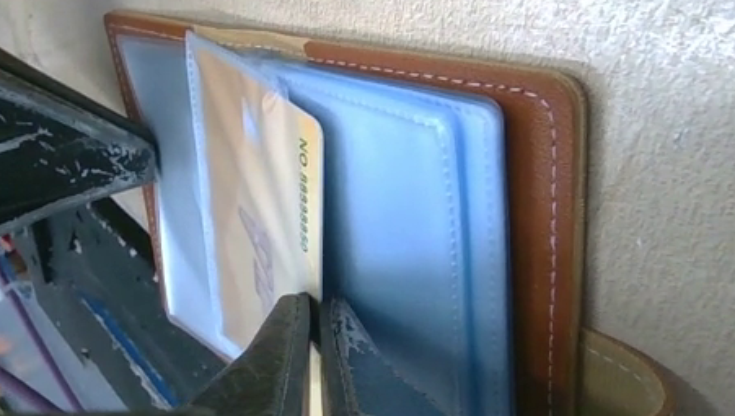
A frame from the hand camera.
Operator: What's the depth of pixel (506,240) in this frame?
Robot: About 0.110 m from the camera.
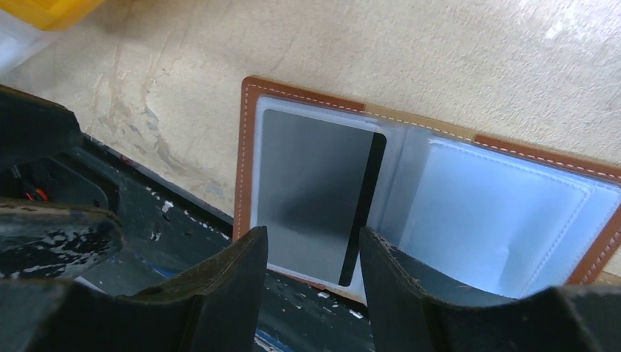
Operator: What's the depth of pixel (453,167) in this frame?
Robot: About 0.121 m from the camera.
